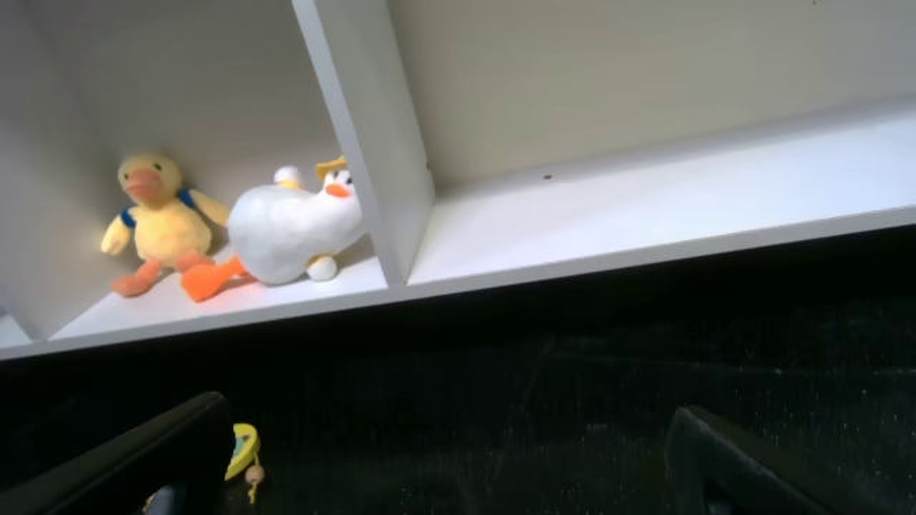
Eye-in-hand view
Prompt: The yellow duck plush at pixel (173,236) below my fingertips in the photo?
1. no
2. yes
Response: 1. no

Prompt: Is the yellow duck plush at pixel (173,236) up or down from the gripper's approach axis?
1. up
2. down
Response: 2. down

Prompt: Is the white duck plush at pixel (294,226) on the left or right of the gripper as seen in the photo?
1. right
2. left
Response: 2. left

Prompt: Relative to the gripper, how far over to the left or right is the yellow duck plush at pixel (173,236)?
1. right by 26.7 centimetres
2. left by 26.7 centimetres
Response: 2. left by 26.7 centimetres

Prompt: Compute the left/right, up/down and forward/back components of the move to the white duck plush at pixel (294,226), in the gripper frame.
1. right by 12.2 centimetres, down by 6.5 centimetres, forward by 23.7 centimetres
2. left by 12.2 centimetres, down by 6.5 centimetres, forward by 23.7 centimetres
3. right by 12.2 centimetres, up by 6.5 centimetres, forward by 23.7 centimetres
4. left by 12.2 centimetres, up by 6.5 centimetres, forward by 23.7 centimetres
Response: 2. left by 12.2 centimetres, down by 6.5 centimetres, forward by 23.7 centimetres

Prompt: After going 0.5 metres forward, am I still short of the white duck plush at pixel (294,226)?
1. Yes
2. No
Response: 2. No

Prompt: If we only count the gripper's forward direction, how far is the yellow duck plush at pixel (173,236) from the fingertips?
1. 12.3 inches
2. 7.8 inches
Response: 1. 12.3 inches

